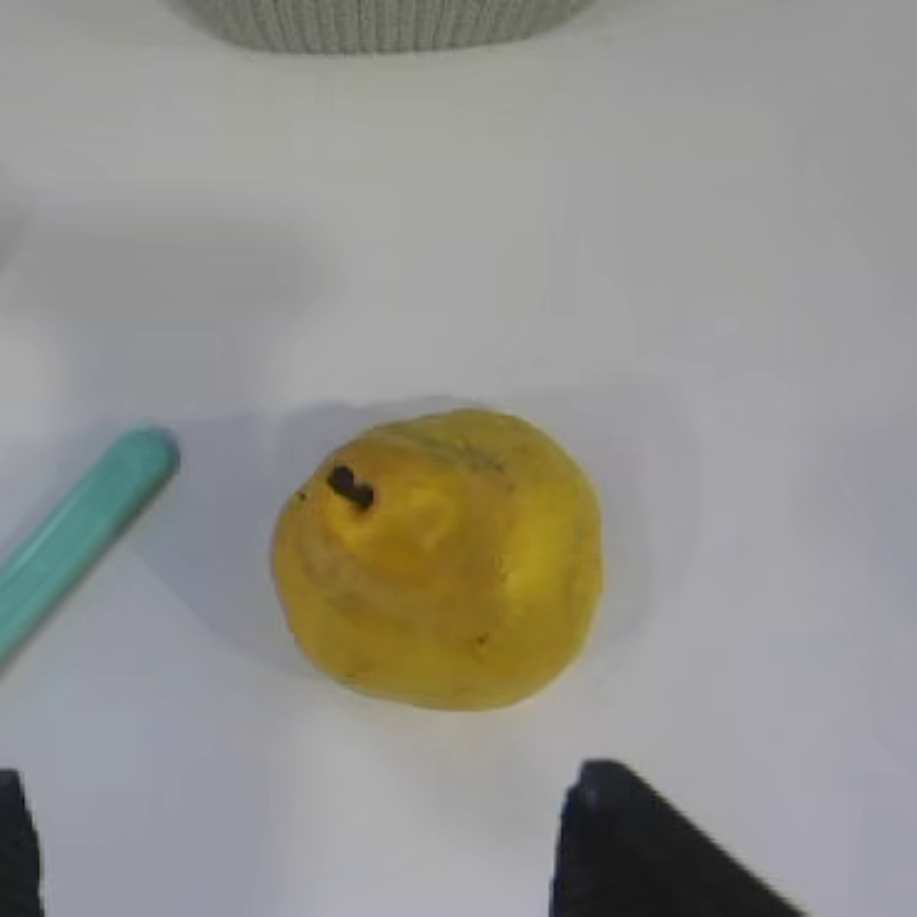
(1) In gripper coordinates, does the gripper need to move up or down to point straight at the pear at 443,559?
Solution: Shift down.
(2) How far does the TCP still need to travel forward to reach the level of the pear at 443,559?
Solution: 4.2 inches or so.
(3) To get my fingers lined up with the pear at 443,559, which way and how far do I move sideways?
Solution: It's 1.2 inches right.
